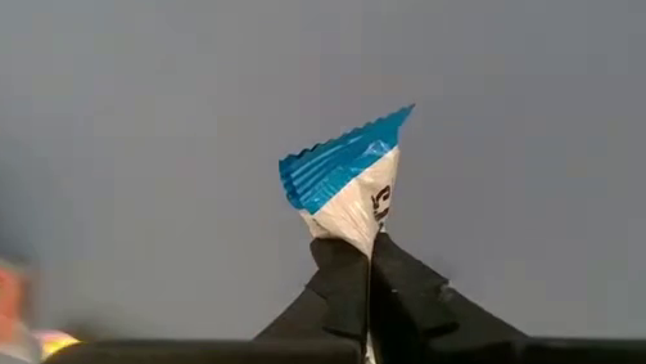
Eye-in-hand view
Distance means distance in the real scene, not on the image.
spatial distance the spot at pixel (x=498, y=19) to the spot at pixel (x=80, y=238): 228 millimetres
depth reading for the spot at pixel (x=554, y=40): 164 millimetres
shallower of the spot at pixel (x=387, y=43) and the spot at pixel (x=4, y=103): the spot at pixel (x=387, y=43)
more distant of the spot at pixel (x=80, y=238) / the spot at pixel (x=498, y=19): the spot at pixel (x=80, y=238)
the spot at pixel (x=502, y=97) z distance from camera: 171 millimetres
